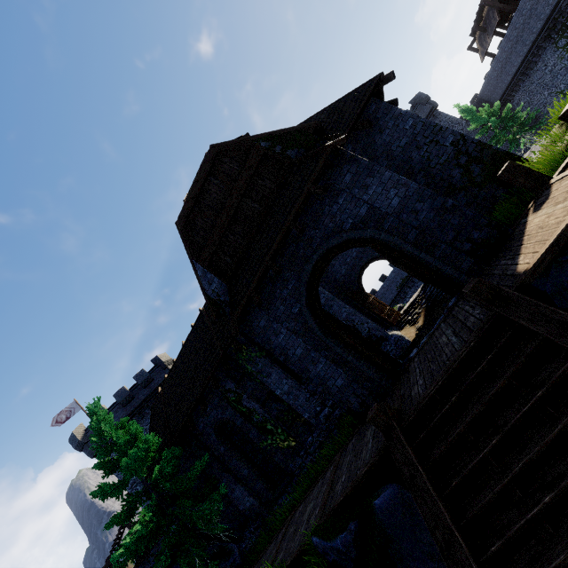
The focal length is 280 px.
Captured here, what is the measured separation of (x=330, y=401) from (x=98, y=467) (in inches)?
399

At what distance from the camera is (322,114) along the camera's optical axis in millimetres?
11922

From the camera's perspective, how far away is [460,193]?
31.6 ft

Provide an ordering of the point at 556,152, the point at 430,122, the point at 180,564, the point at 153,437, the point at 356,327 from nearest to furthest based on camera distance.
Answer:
the point at 556,152 → the point at 430,122 → the point at 180,564 → the point at 153,437 → the point at 356,327

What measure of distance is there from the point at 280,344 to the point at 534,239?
666cm

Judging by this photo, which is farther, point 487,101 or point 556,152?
point 487,101

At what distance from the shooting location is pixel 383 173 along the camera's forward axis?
25.2ft

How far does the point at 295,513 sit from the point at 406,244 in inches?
354

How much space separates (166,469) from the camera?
11922mm

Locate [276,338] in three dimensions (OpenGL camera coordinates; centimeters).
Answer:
(-24, -175, -909)

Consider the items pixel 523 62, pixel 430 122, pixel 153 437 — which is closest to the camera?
pixel 430 122

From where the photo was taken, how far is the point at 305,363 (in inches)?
345

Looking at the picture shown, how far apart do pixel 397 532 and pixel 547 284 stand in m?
4.73

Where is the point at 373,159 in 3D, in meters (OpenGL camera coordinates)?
(3.34, 4.67, -10.62)

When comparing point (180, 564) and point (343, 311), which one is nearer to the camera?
point (180, 564)

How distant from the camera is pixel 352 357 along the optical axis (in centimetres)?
801

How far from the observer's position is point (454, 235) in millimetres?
7125

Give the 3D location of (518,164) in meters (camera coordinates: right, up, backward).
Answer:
(5.69, 2.89, -6.89)

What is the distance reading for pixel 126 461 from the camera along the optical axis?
1116cm

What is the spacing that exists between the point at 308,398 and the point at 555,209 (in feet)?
32.2

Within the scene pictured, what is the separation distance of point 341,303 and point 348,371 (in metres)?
8.68

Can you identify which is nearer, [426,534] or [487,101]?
[426,534]

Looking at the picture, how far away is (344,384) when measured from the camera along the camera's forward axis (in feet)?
27.3
